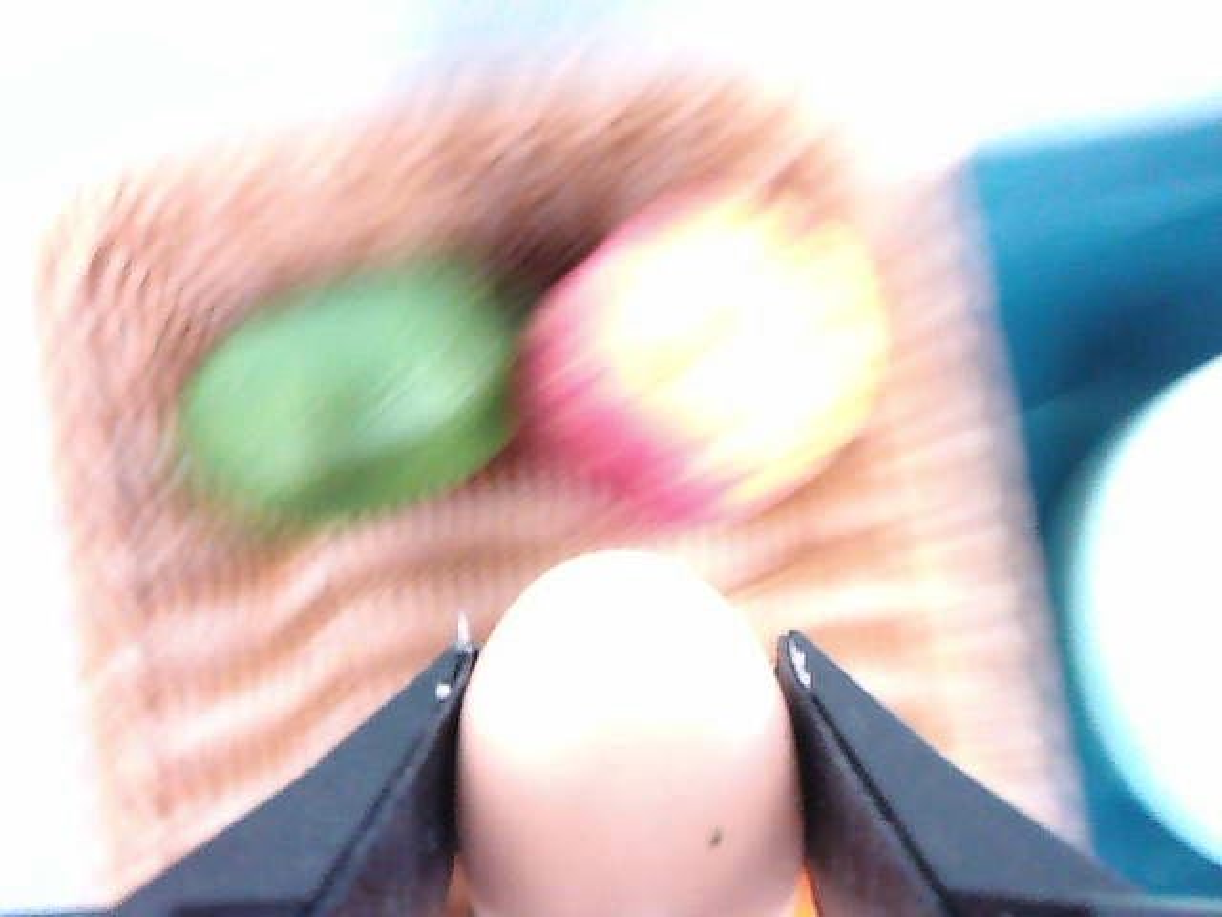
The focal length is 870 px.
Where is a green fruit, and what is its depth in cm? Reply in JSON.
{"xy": [354, 400], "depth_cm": 18.9}
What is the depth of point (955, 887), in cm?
7.5
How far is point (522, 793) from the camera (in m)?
0.093
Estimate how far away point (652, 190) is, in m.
0.217
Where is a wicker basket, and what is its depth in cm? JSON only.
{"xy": [235, 650], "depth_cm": 21.9}
